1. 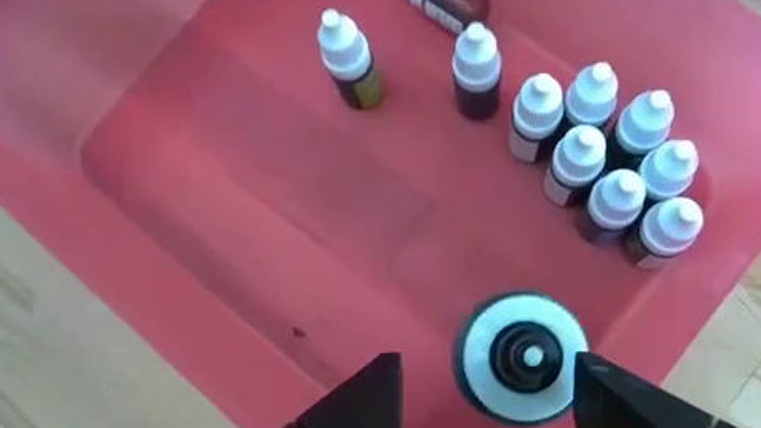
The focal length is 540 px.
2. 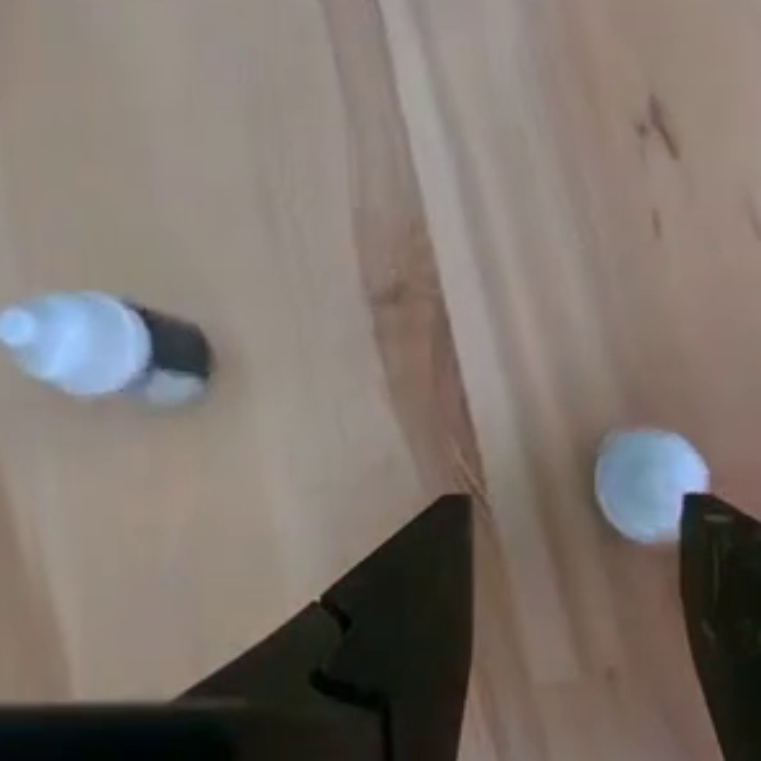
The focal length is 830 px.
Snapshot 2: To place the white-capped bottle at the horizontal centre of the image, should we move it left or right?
right

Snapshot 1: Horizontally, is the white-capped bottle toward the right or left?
right

